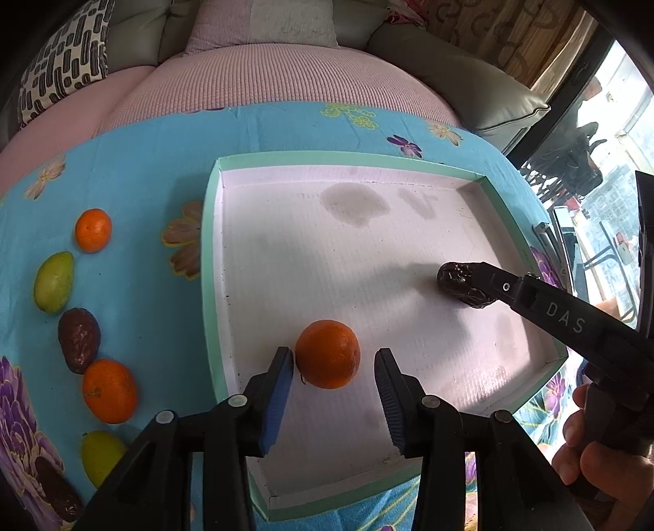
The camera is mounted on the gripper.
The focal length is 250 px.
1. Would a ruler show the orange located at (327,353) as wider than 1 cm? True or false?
true
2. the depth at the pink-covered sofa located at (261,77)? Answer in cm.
about 28.1 cm
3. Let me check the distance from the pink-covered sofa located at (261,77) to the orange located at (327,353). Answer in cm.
about 41.6 cm
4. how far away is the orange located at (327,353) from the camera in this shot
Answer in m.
about 0.112 m
